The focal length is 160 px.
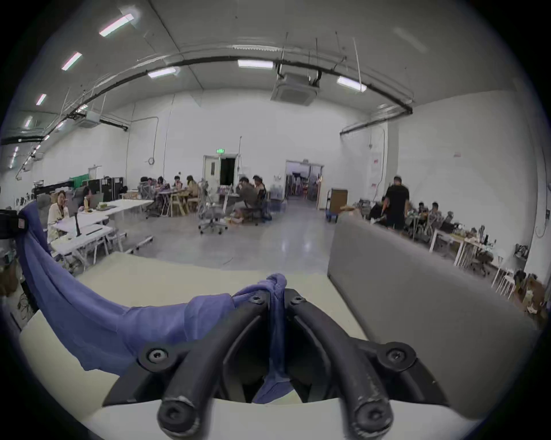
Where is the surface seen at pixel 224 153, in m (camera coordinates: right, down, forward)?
(-2.105, -2.772, 6.219)

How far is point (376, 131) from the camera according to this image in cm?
613.5

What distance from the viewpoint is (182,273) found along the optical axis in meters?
1.038

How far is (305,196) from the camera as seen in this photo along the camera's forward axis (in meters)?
7.564

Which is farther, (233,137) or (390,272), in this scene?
(233,137)

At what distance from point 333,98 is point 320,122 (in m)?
1.345

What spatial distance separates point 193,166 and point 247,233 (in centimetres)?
463.4

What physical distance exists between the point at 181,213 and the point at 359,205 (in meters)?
5.199

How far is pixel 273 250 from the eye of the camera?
2.931 meters

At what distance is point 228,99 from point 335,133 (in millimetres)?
5024

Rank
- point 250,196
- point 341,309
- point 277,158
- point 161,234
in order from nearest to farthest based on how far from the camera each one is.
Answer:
point 341,309 → point 161,234 → point 250,196 → point 277,158

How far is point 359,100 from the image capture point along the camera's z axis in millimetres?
5239

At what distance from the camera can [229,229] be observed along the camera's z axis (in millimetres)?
3744

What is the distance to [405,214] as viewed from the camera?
264.4cm

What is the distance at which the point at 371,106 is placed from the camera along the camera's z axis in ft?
17.536

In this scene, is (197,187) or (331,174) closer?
(197,187)

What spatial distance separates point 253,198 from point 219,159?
3512mm

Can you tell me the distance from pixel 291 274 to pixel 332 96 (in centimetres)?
761.1

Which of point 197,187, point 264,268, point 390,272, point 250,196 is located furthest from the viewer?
point 197,187

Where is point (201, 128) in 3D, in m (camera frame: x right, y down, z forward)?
(-3.154, -3.897, 5.776)

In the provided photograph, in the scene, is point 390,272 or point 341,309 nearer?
point 390,272

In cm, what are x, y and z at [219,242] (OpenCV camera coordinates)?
(-105.4, 41.8, 296.5)

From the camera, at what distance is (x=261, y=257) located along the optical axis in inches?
102.05
